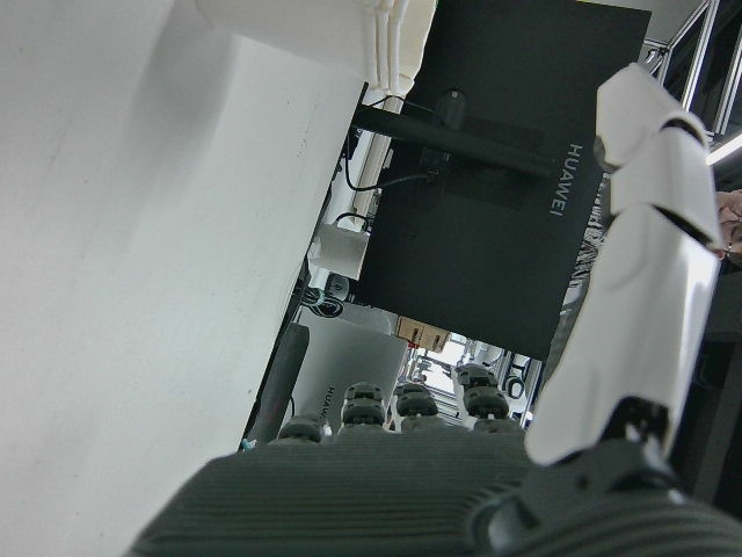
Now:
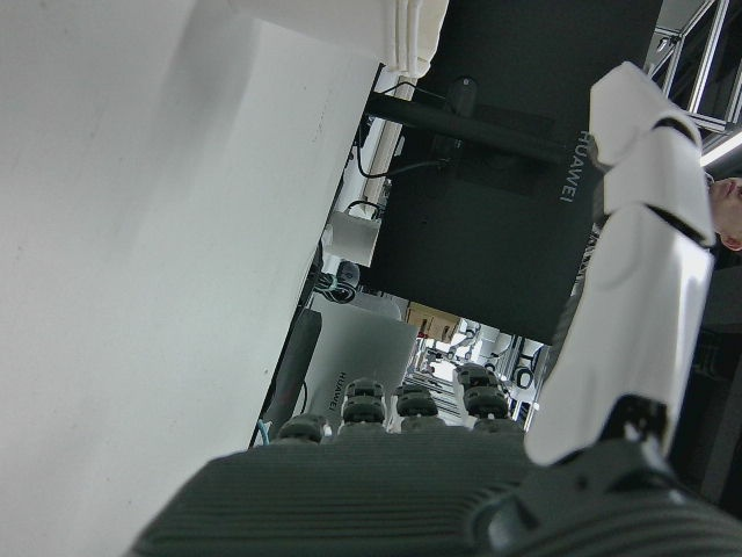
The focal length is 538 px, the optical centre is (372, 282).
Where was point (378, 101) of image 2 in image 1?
[366, 113]
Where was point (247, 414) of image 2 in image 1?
[230, 436]
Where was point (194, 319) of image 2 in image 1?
[170, 343]
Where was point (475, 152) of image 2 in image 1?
[465, 165]
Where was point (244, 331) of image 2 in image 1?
[225, 351]
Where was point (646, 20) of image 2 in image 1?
[635, 33]
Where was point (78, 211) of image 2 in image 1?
[39, 238]
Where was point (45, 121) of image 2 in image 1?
[0, 145]
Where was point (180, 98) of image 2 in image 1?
[152, 116]
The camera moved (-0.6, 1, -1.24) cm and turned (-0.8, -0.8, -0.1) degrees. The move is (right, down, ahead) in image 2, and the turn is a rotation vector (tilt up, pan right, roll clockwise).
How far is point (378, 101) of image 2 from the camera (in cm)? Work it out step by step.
Same point in image 1: (366, 113)
Lens distortion: small
Corrected for the turn = (366, 113) rotated by (0.8, 0.8, 0.1) degrees = (374, 105)
Parallax in x = 374 - 378 = -4 px, too small to triangulate
Depth by eye ~ 74.2 cm
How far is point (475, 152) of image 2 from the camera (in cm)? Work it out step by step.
Same point in image 1: (465, 165)
Lens distortion: small
Corrected for the turn = (465, 165) rotated by (0.8, 0.8, 0.1) degrees = (473, 157)
Parallax in y = 157 - 152 = 5 px, too small to triangulate
Depth by eye ~ 81.7 cm
